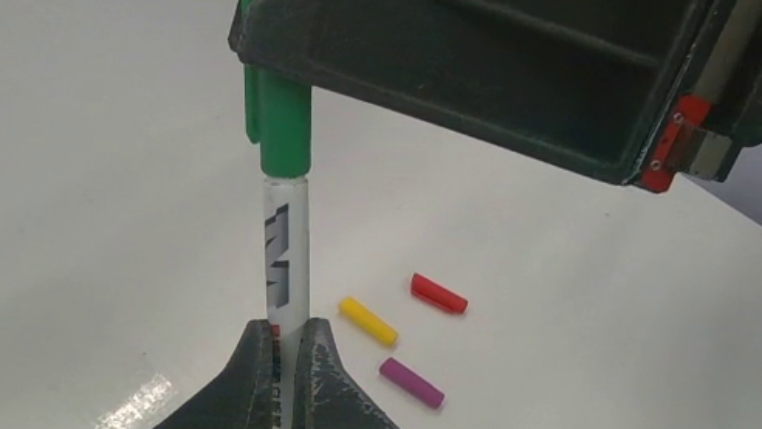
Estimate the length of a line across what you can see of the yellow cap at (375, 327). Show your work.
Actual size ≈ 4.3 cm
Edge pixels: (341, 301), (395, 342)
Size in the image = √((395 − 341)² + (342 − 301)²) = 68 px
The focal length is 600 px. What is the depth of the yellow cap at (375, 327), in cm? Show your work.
Depth = focal length × actual size ÷ size in the image = 600 × 4.3 ÷ 68 = 37.9 cm
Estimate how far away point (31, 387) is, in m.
0.312
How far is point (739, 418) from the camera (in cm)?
42.0
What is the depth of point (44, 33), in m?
0.505
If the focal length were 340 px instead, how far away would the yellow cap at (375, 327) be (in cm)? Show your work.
Depth = focal length × actual size ÷ size in the image = 340 × 4.3 ÷ 68 = 21.5 cm
